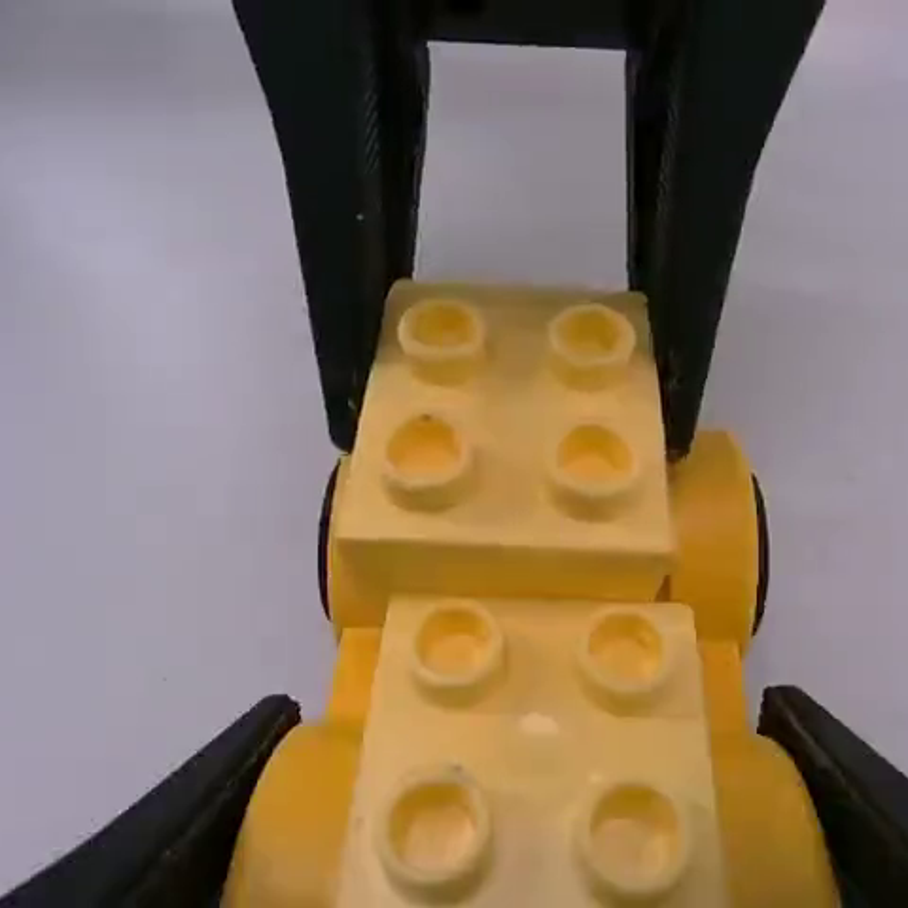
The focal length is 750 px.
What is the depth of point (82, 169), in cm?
22.5
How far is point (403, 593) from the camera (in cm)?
7.9
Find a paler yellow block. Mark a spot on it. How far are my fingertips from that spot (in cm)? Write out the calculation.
Where the fingertips would meet: at (537, 734), depth ≈ 9.5 cm
Paler yellow block: at (536, 770), depth ≈ 6.5 cm
Ahead = object depth - fingertip depth = 6.5 - 9.5 = -3.0 cm
Right of the fingertips ≈ 0.0 cm
Down from the fingertips ≈ -0.8 cm
Distance = sqrt(ahead^2 + right^2 + down^2) = sqrt((-3.0)^2 + 0.0^2 + (-0.8)^2) = 3.1 cm
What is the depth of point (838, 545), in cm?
13.1
